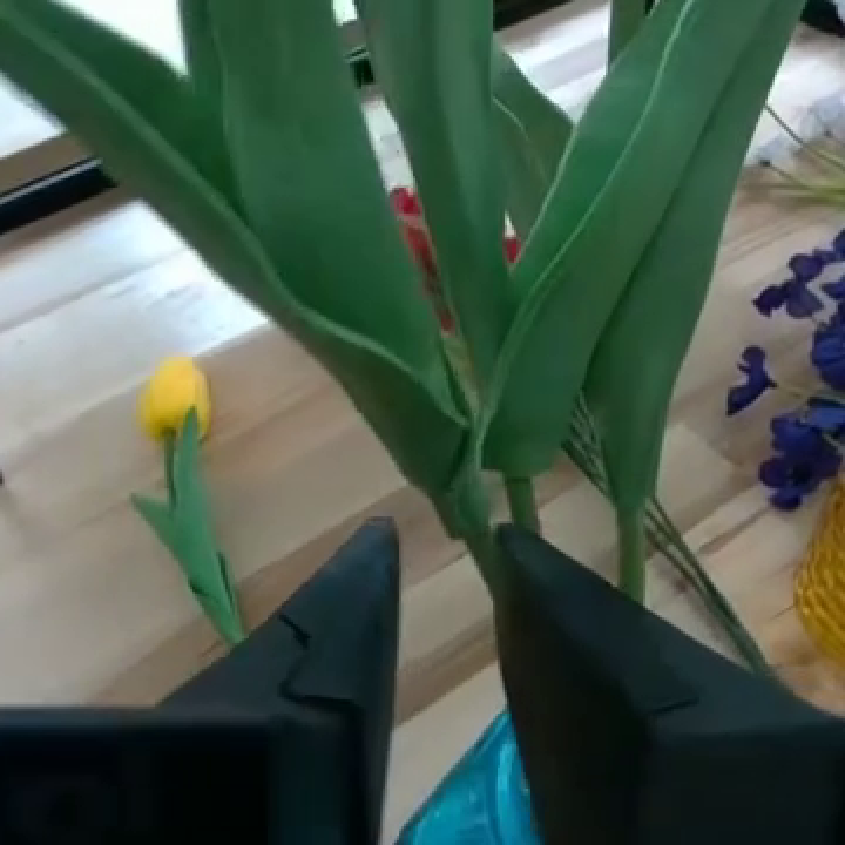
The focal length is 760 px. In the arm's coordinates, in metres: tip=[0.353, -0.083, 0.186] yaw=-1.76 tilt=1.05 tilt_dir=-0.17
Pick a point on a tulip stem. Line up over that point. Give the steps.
Tulip stem: at (517, 484)
Going straight down, the gripper lands at: (455, 560)
Error right in the image ≈ 0.010 m
Error up in the image ≈ 0.011 m
Image right, in the arm's axes = (cos(yaw), sin(yaw)) = (cos(-1.76), sin(-1.76)) = (-0.188, -0.982)
Image up, in the arm's axes = (-sin(yaw), cos(yaw)) = (0.982, -0.188)
Move = error right × image right + error up × image up = 0.010 × (-0.188, -0.982) + 0.011 × (0.982, -0.188) = (0.009, -0.012) m
Goal = tip + move = (0.353, -0.083) + (0.009, -0.012) = (0.362, -0.095) m
Length of the move = √(0.009² + (-0.012)²) = 0.015 m
Lined up to begin with (within 0.02 m)? 0.015 < 0.02, so yes
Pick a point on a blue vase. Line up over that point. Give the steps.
Blue vase: at (470, 789)
Going straight down, the gripper lands at: (455, 560)
Error right in the image ≈ 0.005 m
Error up in the image ≈ -0.009 m
Image right, in the arm's axes = (cos(yaw), sin(yaw)) = (cos(-1.76), sin(-1.76)) = (-0.188, -0.982)
Image up, in the arm's axes = (-sin(yaw), cos(yaw)) = (0.982, -0.188)
Move = error right × image right + error up × image up = 0.005 × (-0.188, -0.982) + (-0.009) × (0.982, -0.188) = (-0.010, -0.003) m
Goal = tip + move = (0.353, -0.083) + (-0.010, -0.003) = (0.343, -0.086) m
Length of the move = √((-0.010)² + (-0.003)²) = 0.010 m
Lined up to begin with (within 0.02 m)? 0.010 < 0.02, so yes
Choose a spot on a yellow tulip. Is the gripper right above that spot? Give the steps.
Yellow tulip: at (174, 395)
Going straight down, the gripper lands at: (455, 560)
Error right in the image ≈ -0.115 m
Error up in the image ≈ 0.183 m
Image right, in the arm's axes = (cos(yaw), sin(yaw)) = (cos(-1.76), sin(-1.76)) = (-0.188, -0.982)
Image up, in the arm's axes = (-sin(yaw), cos(yaw)) = (0.982, -0.188)
Move = error right × image right + error up × image up = -0.115 × (-0.188, -0.982) + 0.183 × (0.982, -0.188) = (0.201, 0.079) m
Goal = tip + move = (0.353, -0.083) + (0.201, 0.079) = (0.554, -0.004) m
Length of the move = √(0.201² + 0.079²) = 0.216 m
Lined up (within 0.02 m)? 0.216 ≥ 0.02, so no
